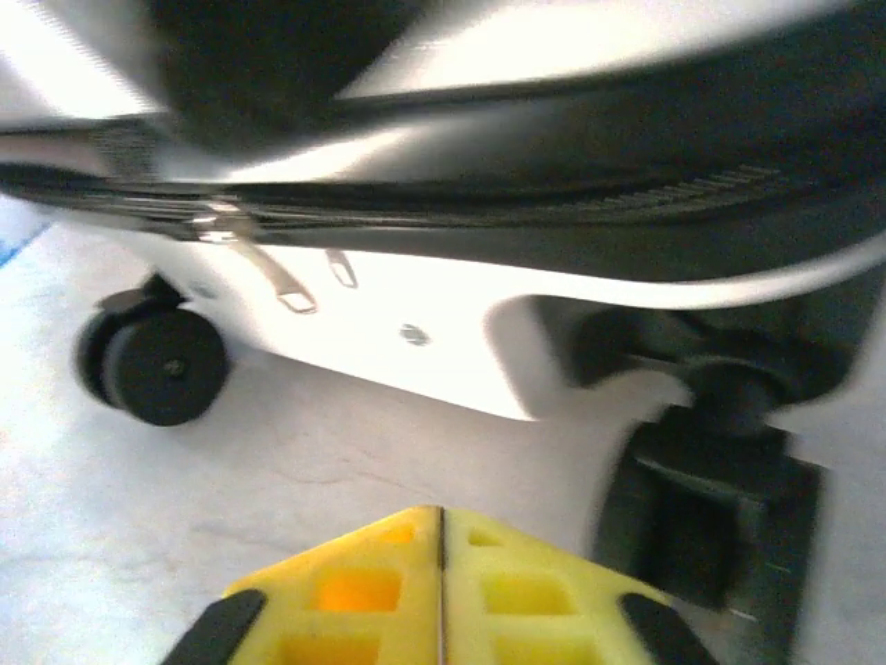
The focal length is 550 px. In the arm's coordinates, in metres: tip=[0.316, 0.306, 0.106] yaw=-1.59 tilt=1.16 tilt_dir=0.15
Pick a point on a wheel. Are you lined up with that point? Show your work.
Wheel: at (164, 373)
Spot straight below the gripper: (560, 631)
Error right in the image ≈ -0.163 m
Error up in the image ≈ 0.113 m
Image right, in the arm's axes = (cos(yaw), sin(yaw)) = (cos(-1.59), sin(-1.59)) = (-0.019, -1.000)
Image up, in the arm's axes = (-sin(yaw), cos(yaw)) = (1.000, -0.019)
Move = error right × image right + error up × image up = -0.163 × (-0.019, -1.000) + 0.113 × (1.000, -0.019) = (0.116, 0.161) m
New position = tip + move = (0.316, 0.306) + (0.116, 0.161) = (0.432, 0.467) m
Length of the move = √(0.116² + 0.161²) = 0.198 m
Lined up (within 0.02 m)? 0.198 ≥ 0.02, so no
